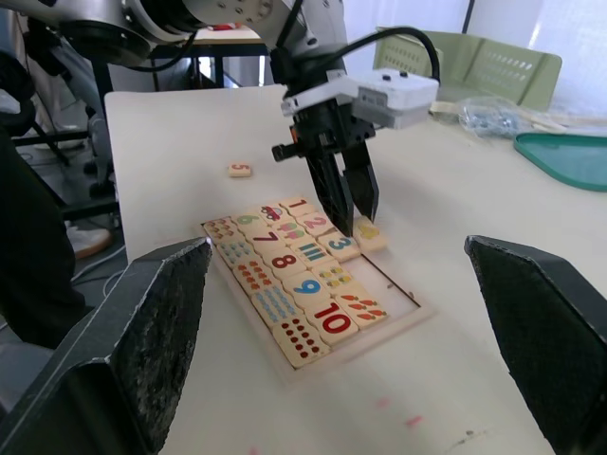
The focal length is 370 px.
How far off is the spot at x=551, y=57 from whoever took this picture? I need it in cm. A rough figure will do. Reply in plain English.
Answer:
Roughly 68 centimetres.
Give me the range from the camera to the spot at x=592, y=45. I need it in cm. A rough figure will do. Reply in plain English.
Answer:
Roughly 69 centimetres.
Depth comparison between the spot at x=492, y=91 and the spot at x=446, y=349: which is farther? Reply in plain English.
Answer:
The more distant is the spot at x=492, y=91.
